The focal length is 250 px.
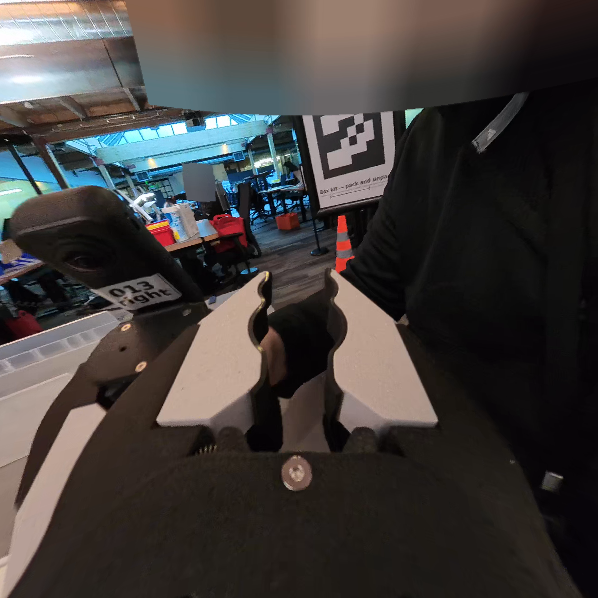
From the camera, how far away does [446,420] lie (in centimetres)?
6.2

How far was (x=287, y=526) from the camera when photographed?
4.3 centimetres

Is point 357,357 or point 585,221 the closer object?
point 357,357

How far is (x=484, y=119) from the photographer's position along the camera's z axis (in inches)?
8.05

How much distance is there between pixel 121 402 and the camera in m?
0.067

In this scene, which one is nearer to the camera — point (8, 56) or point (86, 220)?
point (86, 220)

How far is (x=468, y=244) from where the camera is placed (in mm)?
221

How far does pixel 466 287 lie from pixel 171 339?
240mm

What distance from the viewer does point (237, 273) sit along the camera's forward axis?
2765mm

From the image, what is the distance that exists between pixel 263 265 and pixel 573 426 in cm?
338.4

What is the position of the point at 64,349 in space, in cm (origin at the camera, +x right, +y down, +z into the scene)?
(-45.6, 9.8, 48.8)

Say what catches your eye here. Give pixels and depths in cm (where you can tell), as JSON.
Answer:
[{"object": "orange cone", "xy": [343, 246], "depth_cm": 176.5}, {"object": "sign board", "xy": [352, 155], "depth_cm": 60.3}, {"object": "clear bin", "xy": [32, 356]}]

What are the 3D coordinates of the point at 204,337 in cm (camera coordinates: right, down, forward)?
(-3.3, 1.3, 8.7)

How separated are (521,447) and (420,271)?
175mm

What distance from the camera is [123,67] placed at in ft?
9.975

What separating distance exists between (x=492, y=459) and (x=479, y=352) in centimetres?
20.2

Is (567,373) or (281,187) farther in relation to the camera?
(281,187)

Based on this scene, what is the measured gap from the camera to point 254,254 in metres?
2.450
